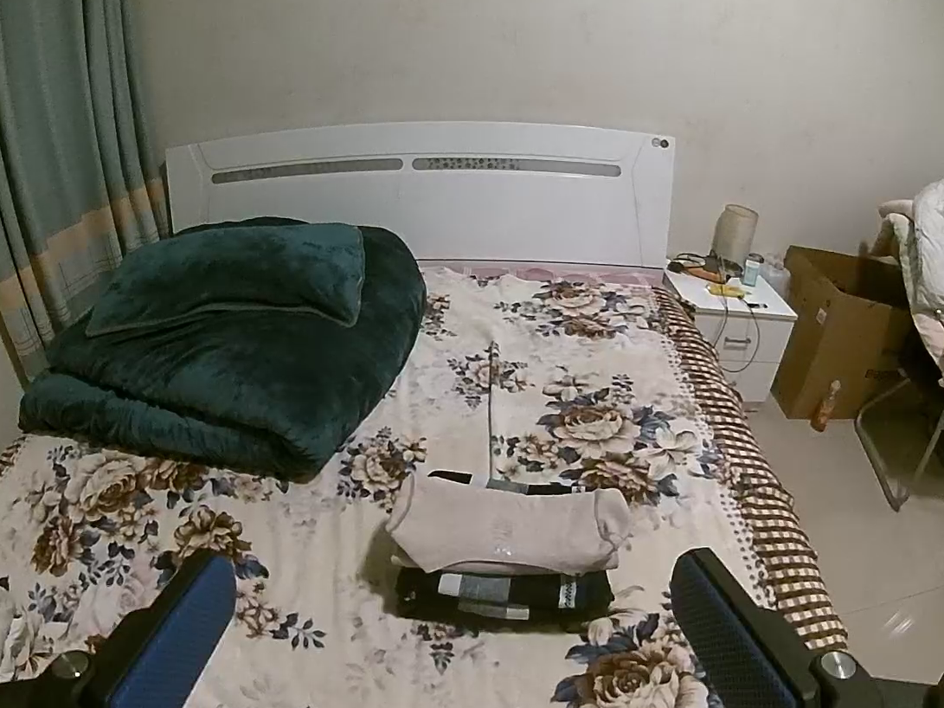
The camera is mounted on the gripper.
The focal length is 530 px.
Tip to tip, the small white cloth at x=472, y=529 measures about 0.33m.
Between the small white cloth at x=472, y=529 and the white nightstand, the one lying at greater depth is the white nightstand.
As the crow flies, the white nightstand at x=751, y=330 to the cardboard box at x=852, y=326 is 0.43m.
